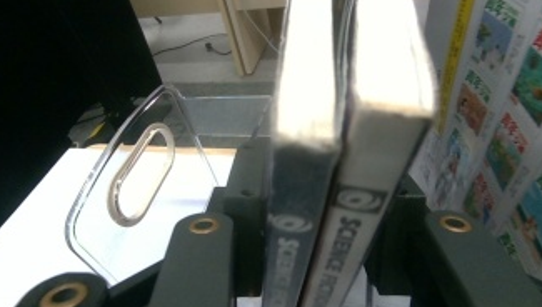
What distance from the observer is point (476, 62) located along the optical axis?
161 millimetres

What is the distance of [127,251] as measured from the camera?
0.35 meters

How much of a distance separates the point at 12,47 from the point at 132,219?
1.31 metres

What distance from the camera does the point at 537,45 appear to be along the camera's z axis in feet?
0.40

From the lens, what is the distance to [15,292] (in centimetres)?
34.3

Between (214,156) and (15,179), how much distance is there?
3.949ft

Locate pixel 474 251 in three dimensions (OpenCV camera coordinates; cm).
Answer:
(3.5, 1.7, 6.2)

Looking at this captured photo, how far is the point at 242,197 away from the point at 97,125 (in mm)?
1670

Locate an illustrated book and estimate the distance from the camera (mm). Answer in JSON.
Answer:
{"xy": [541, 99], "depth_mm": 123}

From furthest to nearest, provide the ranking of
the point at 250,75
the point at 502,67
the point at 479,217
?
the point at 250,75 → the point at 479,217 → the point at 502,67

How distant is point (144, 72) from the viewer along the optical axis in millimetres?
1389

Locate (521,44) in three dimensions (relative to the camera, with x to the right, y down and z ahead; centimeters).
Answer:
(9.2, -4.0, 12.9)

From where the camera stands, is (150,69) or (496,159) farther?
(150,69)

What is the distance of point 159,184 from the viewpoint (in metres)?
0.27

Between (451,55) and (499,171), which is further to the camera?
(451,55)

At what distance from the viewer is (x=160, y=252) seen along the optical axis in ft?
1.13

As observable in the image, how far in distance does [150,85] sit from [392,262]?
1.48 metres

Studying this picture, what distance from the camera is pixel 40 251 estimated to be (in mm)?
373
